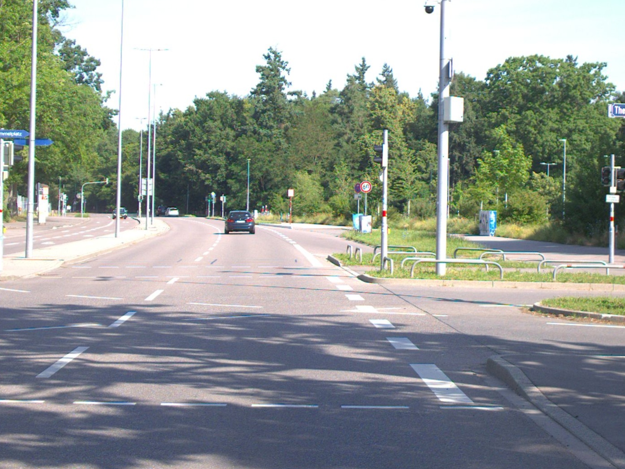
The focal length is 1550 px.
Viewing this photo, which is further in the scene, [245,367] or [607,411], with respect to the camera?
[245,367]

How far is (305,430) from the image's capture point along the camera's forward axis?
10.8 metres

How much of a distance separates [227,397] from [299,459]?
10.3ft

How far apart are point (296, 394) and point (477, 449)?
9.99 ft

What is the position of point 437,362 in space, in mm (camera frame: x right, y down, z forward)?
(1258, 1282, 15644)

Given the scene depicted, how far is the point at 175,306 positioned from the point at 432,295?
5413 millimetres

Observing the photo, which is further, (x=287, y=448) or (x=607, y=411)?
(x=607, y=411)

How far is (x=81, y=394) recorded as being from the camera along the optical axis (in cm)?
1250

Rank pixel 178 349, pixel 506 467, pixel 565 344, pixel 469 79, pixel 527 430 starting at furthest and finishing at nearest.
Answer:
pixel 469 79 > pixel 565 344 > pixel 178 349 > pixel 527 430 > pixel 506 467

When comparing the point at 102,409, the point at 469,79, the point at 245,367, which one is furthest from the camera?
the point at 469,79

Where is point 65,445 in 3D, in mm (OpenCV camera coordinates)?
(-1578, 1338, 9919)

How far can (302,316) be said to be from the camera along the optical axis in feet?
72.3

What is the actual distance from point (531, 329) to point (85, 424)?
10.4 meters

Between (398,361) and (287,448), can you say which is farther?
(398,361)

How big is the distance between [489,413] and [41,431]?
341 centimetres

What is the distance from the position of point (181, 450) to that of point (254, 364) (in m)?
5.50

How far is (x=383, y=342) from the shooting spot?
58.2 ft

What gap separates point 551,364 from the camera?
14.6 meters

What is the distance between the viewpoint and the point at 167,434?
1045cm

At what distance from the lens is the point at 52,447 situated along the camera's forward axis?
975 cm

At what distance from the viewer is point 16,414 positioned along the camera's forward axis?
11.4 meters

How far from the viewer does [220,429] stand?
1061cm

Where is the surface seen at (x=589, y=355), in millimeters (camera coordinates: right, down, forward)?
(3019, 1309, 16944)
